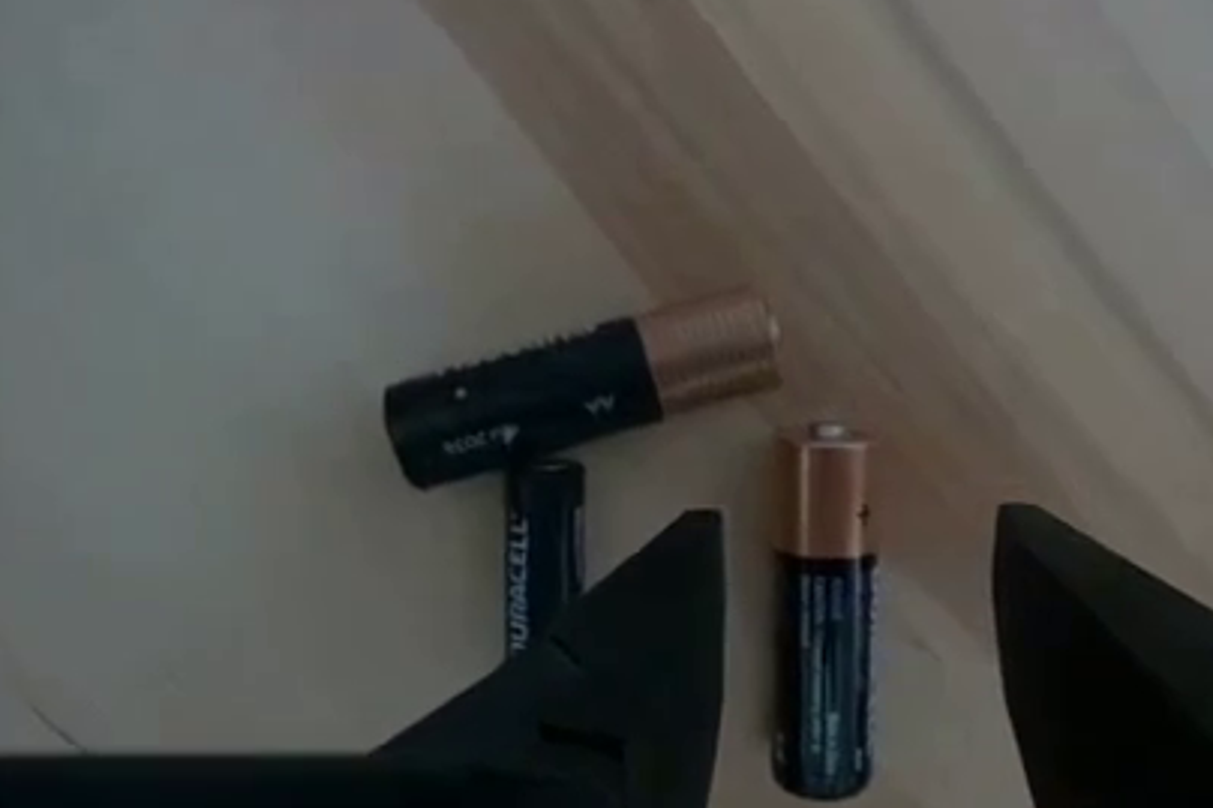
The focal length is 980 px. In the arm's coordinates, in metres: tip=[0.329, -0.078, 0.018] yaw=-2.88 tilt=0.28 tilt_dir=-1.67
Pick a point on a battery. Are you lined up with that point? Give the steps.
Battery: at (821, 605)
Where the gripper would land: (812, 512)
Error right in the picture: about 0.001 m
Error up in the picture: about -0.013 m
Picture right, in the arm's axes = (cos(yaw), sin(yaw)) = (cos(-2.88), sin(-2.88)) = (-0.966, -0.259)
Picture up, in the arm's axes = (-sin(yaw), cos(yaw)) = (0.259, -0.966)
Move = error right * picture right + error up * picture up = 0.001 * (-0.966, -0.259) + (-0.013) * (0.259, -0.966) = (-0.004, 0.012) m
Target = tip + move = (0.329, -0.078) + (-0.004, 0.012) = (0.325, -0.066) m
Length of the move = sqrt((-0.004)^2 + 0.012^2) = 0.013 m
Lined up (within 0.02 m)? 0.013 < 0.02, so yes
